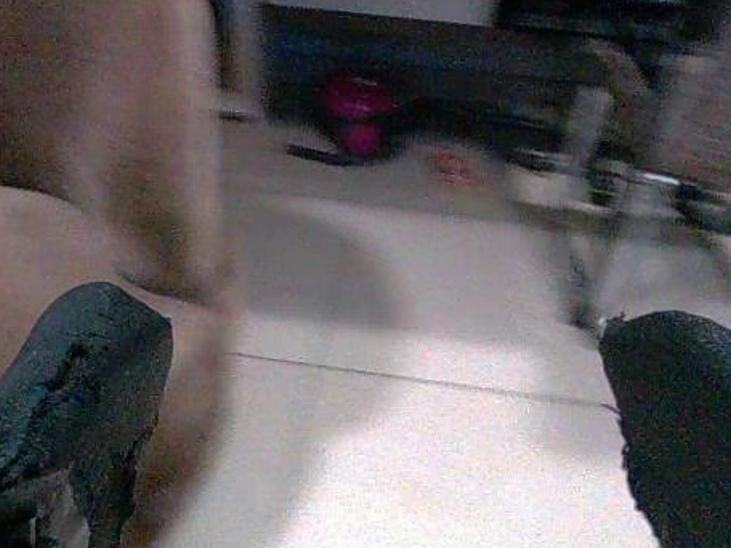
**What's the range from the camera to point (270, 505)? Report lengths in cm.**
Close to 91.6 centimeters.

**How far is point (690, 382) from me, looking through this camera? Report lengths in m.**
It's 0.083 meters away.

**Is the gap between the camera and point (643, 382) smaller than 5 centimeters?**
No

